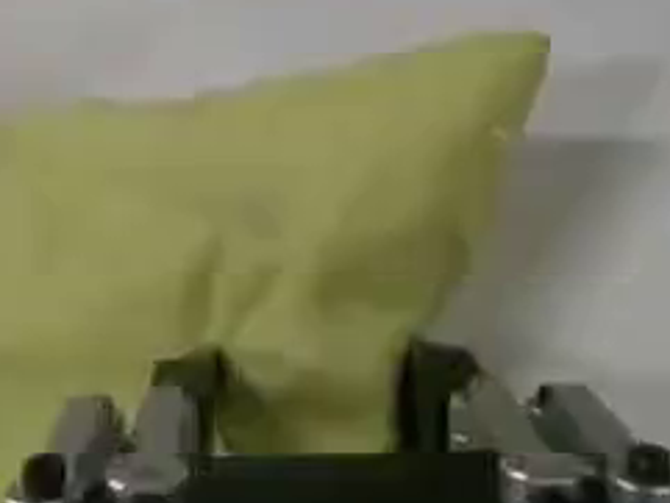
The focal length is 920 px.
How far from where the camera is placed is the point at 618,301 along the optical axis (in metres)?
0.228

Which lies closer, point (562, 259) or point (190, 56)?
point (562, 259)

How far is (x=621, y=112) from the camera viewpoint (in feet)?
0.907

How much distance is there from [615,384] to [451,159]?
0.070 metres

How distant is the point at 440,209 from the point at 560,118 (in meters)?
0.071

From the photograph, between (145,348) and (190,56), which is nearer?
(145,348)

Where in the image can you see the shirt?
(201, 279)

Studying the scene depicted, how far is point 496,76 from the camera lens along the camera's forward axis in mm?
256

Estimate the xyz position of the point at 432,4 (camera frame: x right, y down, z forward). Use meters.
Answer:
(0.039, -0.100, 0.367)

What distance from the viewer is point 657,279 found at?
0.228 metres

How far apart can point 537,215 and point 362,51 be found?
13.3 cm

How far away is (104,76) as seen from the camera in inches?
17.55

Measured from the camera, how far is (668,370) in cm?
20.9

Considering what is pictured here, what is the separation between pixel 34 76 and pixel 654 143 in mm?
342

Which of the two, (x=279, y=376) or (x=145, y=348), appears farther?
(x=145, y=348)

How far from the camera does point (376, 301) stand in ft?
0.750

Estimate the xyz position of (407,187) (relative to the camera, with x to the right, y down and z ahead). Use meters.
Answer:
(0.018, -0.017, 0.239)

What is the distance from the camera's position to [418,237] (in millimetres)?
234
